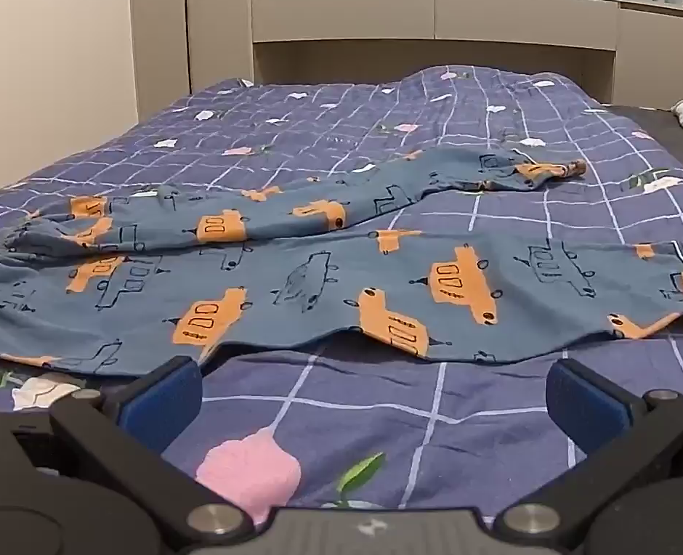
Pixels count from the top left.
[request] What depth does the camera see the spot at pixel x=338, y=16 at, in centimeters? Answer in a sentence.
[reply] Looking through the camera, the spot at pixel x=338, y=16 is about 178.4 cm away.
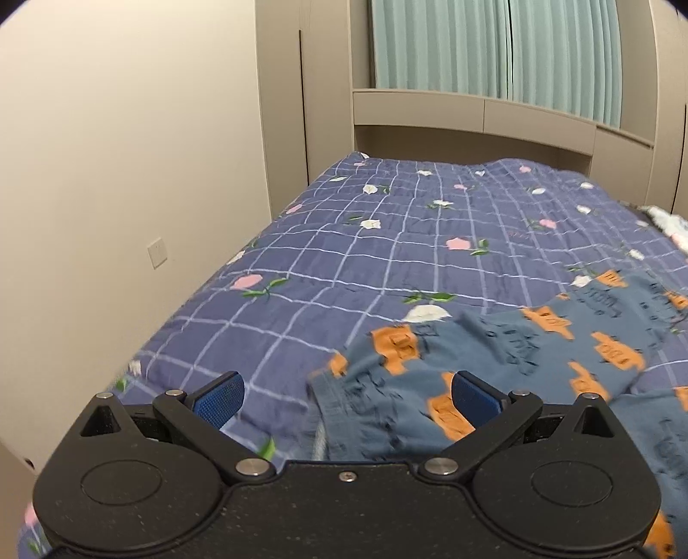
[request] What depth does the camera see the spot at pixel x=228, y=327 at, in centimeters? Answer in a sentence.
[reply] Looking through the camera, the spot at pixel x=228, y=327 is about 33.9 cm away.
